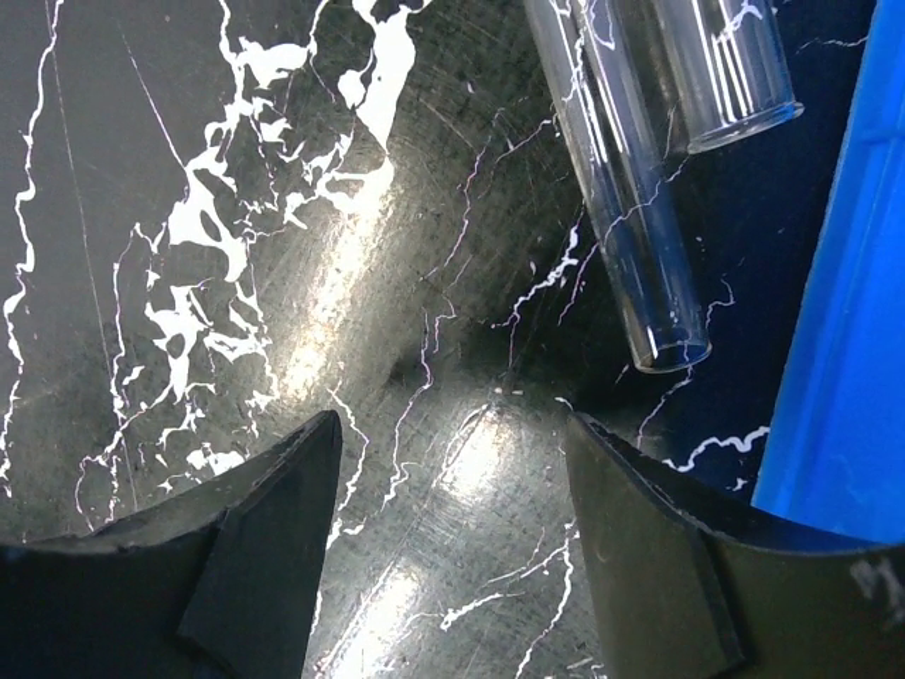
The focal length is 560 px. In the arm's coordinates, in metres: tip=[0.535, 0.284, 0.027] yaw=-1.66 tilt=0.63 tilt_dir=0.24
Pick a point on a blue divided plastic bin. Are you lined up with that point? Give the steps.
Blue divided plastic bin: at (835, 459)
Going straight down, the gripper lands at: (462, 399)
Offset right in the picture ≈ 0.097 m
Offset up in the picture ≈ -0.006 m
Picture right, in the arm's axes = (cos(yaw), sin(yaw)) = (cos(-1.66), sin(-1.66)) = (-0.089, -0.996)
Picture up, in the arm's axes = (-sin(yaw), cos(yaw)) = (0.996, -0.089)
Move = offset right · picture right + offset up · picture up = 0.097 · (-0.089, -0.996) + (-0.006) · (0.996, -0.089) = (-0.015, -0.096) m
Target = tip + move = (0.535, 0.284) + (-0.015, -0.096) = (0.520, 0.188) m
Distance to move = √((-0.015)² + (-0.096)²) = 0.097 m
Lined up (within 0.02 m)? 0.097 ≥ 0.02, so no
